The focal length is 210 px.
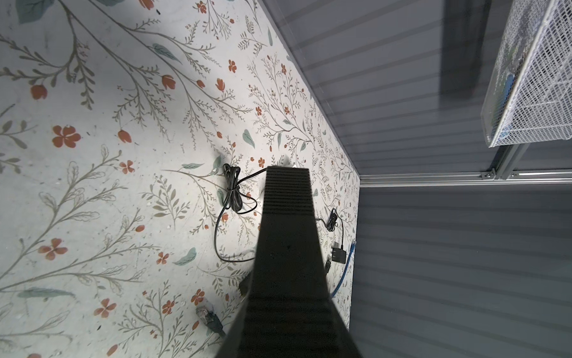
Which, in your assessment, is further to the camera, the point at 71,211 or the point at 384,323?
the point at 384,323

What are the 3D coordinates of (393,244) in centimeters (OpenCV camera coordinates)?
(41.3, 23.6, 82.1)

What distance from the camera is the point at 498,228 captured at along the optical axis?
0.688 m

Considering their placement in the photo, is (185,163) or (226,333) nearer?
(226,333)

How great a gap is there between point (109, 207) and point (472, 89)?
0.678 metres

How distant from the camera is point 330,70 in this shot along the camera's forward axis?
0.518 meters

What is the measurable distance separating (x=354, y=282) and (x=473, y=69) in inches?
28.45

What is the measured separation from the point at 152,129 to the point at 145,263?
12.6 cm

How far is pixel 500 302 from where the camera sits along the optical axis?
0.623 m

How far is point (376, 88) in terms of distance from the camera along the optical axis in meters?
0.536

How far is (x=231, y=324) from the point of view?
7.3 cm

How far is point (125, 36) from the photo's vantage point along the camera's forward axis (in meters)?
0.200

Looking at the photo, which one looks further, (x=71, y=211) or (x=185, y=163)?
(x=185, y=163)

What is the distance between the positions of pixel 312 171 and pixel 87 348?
1.453 feet

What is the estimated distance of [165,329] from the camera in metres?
0.225

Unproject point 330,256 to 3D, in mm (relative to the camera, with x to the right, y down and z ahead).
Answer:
(125, 203, 605)

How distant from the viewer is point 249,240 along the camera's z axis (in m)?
0.334
